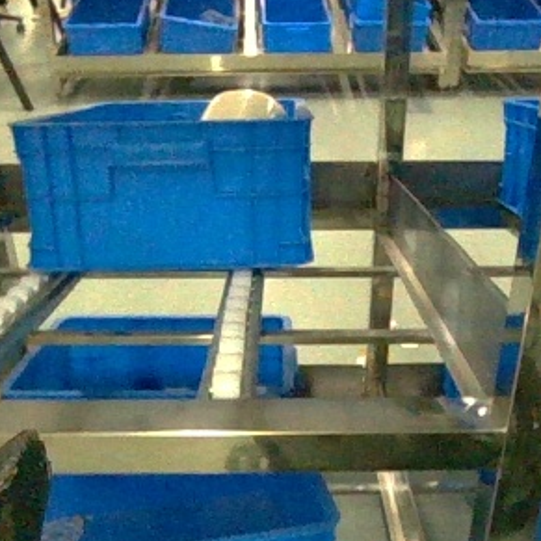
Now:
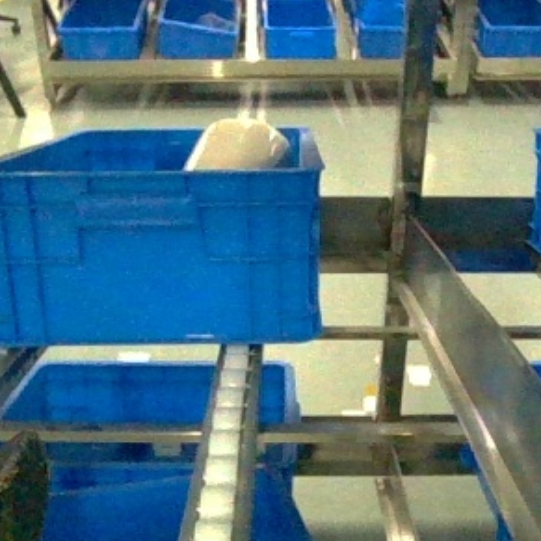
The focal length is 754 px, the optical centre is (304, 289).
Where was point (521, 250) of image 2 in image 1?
[492, 207]
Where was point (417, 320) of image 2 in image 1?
[398, 263]
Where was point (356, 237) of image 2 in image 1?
[345, 197]
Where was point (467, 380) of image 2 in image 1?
[437, 302]
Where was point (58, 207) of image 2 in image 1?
[93, 151]
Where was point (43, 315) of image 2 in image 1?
[80, 244]
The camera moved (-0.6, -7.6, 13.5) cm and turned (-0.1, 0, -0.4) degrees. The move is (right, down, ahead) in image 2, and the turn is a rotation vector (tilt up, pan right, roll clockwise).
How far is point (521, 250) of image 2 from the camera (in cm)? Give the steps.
Match in image 1: (492, 207)
Lens distortion: small
With the camera's turn undone = (492, 207) rotated by (0.1, 0, 0.4) degrees = (493, 207)
Parallax in y = 207 − 250 = -43 px
Pixels from centre = 207 − 289 = -82 px
Depth = (focal length × move down − pixels from centre × move ahead) ÷ parallax = (754 × (-7.6) − (-82) × 13.5) ÷ (-43) = (-5730.4 − (-1107)) ÷ (-43) = -4623.4 ÷ (-43) = 107.5 cm
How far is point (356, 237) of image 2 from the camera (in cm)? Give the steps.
Match in image 1: (345, 197)
Lens distortion: small
With the camera's turn undone = (345, 197) rotated by (0.1, 0, 0.4) degrees = (346, 196)
Parallax in y = 196 − 237 = -41 px
Pixels from centre = 196 − 289 = -93 px
Depth = (focal length × move down − pixels from centre × move ahead) ÷ parallax = (754 × (-7.6) − (-93) × 13.5) ÷ (-41) = (-5730.4 − (-1255.5)) ÷ (-41) = -4474.9 ÷ (-41) = 109.1 cm
